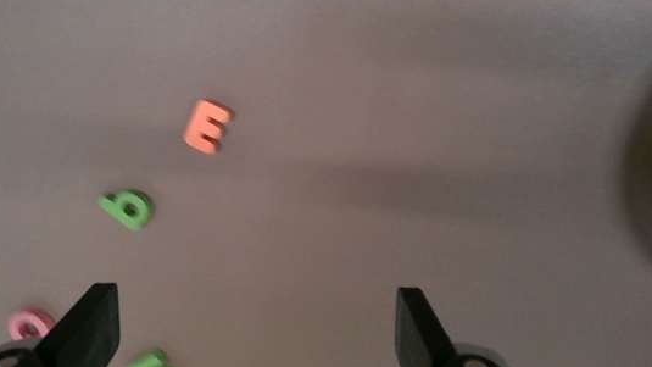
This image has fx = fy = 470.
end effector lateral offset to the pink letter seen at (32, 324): Left 188 mm
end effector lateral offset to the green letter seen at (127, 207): Left 101 mm
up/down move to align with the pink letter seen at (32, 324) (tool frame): Down 105 mm
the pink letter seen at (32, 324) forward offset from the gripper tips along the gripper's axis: 190 mm
